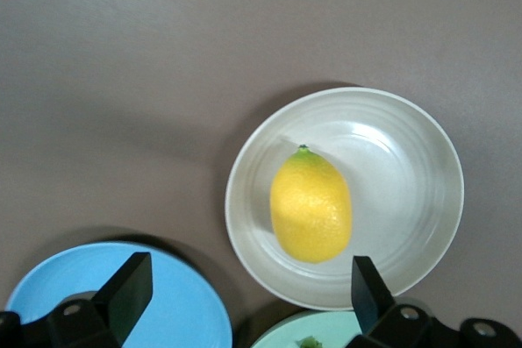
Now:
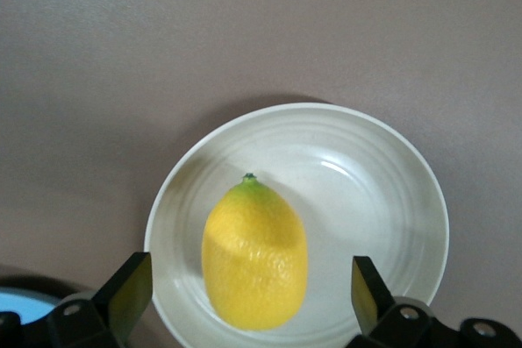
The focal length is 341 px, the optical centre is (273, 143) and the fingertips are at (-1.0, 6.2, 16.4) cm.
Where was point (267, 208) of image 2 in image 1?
[319, 169]
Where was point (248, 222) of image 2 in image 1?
[307, 179]
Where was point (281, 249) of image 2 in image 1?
[332, 198]
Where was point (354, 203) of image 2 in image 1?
[385, 166]
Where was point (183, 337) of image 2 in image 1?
[257, 275]
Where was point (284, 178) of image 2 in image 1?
[328, 148]
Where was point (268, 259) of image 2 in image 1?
[324, 205]
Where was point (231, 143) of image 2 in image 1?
[285, 122]
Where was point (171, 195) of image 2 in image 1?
[241, 166]
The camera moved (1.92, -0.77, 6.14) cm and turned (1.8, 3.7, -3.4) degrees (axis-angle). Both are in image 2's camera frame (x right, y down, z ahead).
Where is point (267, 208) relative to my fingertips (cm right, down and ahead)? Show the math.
Match in image 1: (319, 169)
Lens distortion: small
With the camera's turn undone = (319, 169) rotated by (-1.8, -3.7, 3.4) degrees = (295, 182)
Shift in x = 295 − 267 = 28 px
Pixels from centre = 295 − 273 = 22 px
Depth = (focal length × move right − pixels from centre × move ahead) / shift = (341 × 1.92 − 22 × 6.14) / 28 = (654.72 − 135.08) / 28 = 519.64 / 28 = 18.6 cm
Right of the camera = (x − centre x) × depth / focal length = (267 − 273) × 18.6 / 341 = -0.3 cm
Down from the camera = (y − centre y) × depth / focal length = (208 − 143) × 18.6 / 341 = 3.5 cm
From the fingertips = (right, down, depth) − fingertips = (-0.3, 3.5, 18.6) − (-1.0, 6.2, 16.4) = (0.7, -2.7, 2.2) cm
Between the fingers? no
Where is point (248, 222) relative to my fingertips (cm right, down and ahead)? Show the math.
Match in image 1: (307, 179)
Lens distortion: small
With the camera's turn undone = (307, 179) rotated by (-1.8, -3.7, 3.4) degrees = (282, 191)
Shift in x = 282 − 248 = 34 px
Pixels from centre = 282 − 273 = 9 px
Depth = (focal length × move right − pixels from centre × move ahead) / shift = (341 × 1.92 − 9 × 6.14) / 34 = (654.72 − 55.26) / 34 = 599.46 / 34 = 17.6 cm
Right of the camera = (x − centre x) × depth / focal length = (248 − 273) × 17.6 / 341 = -1.3 cm
Down from the camera = (y − centre y) × depth / focal length = (222 − 143) × 17.6 / 341 = 4.1 cm
From the fingertips = (right, down, depth) − fingertips = (-1.3, 4.1, 17.6) − (-1.0, 6.2, 16.4) = (-0.3, -2.1, 1.2) cm
Between the fingers? no
